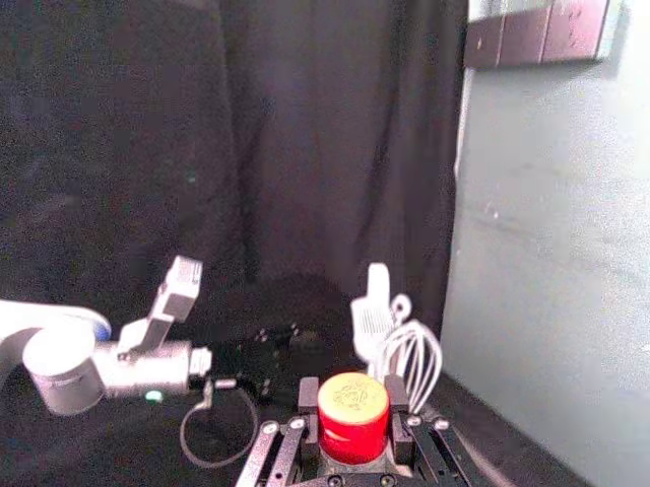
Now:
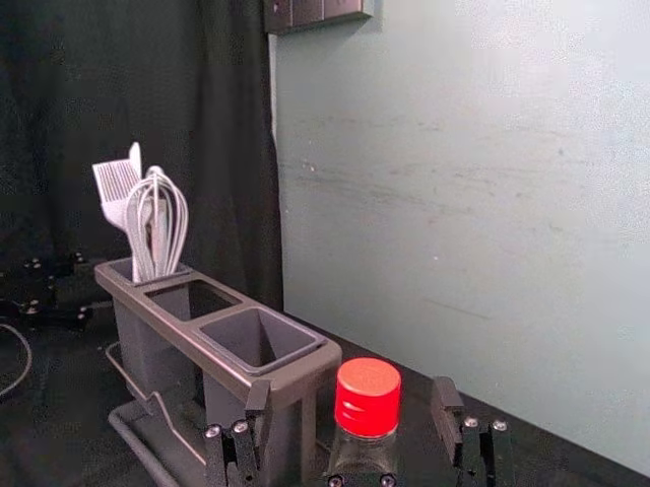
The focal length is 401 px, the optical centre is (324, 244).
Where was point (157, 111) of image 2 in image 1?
[345, 149]
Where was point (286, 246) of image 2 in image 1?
[452, 285]
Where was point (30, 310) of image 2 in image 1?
[265, 391]
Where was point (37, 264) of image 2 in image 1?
[263, 336]
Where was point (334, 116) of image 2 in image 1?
[533, 165]
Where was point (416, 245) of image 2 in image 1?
[622, 326]
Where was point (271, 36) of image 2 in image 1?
[469, 70]
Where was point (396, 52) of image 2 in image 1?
[634, 104]
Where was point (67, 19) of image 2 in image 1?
[279, 70]
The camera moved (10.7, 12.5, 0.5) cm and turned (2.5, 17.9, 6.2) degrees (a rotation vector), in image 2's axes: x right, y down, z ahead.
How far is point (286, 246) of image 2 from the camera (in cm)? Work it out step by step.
Same point in image 1: (452, 285)
Lens distortion: small
With the camera's turn undone = (452, 285) rotated by (-2.5, -17.9, -6.2) degrees = (328, 294)
Shift in y = 294 − 246 = 48 px
Pixels from centre = 294 − 244 = 50 px
Depth = (focal length × move down − pixels from centre × move ahead) ÷ shift = (401 × 12.5 − 50 × 0.5) ÷ 48 = (5012.5 − 25) ÷ 48 = 4987.5 ÷ 48 = 103.9 cm
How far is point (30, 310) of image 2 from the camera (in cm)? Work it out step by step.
Same point in image 1: (265, 391)
Lens distortion: small
With the camera's turn undone = (265, 391) rotated by (-2.5, -17.9, -6.2) degrees = (144, 440)
Shift in y = 440 − 310 = 130 px
Pixels from centre = 440 − 244 = 196 px
Depth = (focal length × move down − pixels from centre × move ahead) ÷ shift = (401 × 12.5 − 196 × 0.5) ÷ 130 = (5012.5 − 98) ÷ 130 = 4914.5 ÷ 130 = 37.8 cm
